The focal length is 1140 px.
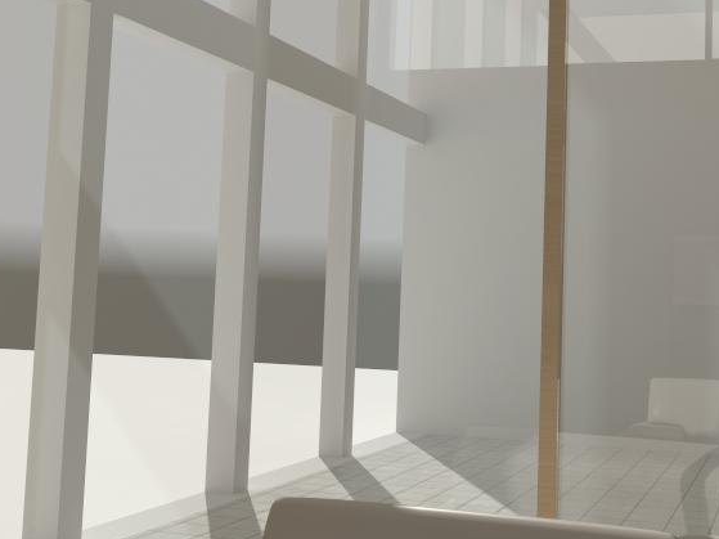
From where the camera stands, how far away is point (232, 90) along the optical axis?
357 centimetres

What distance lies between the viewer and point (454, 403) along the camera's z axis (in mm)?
3276

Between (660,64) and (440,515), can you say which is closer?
(440,515)

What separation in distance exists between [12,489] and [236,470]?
802 millimetres

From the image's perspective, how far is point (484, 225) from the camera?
326 cm

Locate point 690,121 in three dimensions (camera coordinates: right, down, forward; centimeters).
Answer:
(90, -40, 303)

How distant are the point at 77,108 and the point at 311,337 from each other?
3.67ft

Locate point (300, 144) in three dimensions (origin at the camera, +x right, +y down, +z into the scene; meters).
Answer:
(-0.18, -0.38, 3.48)

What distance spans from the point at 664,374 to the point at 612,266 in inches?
12.6

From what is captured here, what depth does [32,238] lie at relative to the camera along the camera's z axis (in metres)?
3.82

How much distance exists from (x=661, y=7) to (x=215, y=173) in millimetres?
1446

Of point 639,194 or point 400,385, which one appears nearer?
point 639,194

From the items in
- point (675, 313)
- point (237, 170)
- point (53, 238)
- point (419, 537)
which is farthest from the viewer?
point (53, 238)

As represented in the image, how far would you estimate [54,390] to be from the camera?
3766 millimetres

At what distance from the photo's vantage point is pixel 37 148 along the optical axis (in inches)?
151

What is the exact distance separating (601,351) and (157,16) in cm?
177

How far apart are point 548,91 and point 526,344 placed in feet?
2.34

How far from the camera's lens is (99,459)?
370 centimetres

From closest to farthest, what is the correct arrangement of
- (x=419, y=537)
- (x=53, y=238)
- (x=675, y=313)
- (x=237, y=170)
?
(x=419, y=537), (x=675, y=313), (x=237, y=170), (x=53, y=238)

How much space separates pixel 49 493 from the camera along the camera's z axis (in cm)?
376

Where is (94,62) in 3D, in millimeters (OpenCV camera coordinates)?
(-866, -679, 3760)

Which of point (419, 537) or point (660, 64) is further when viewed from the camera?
point (660, 64)

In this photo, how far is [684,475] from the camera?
3013mm
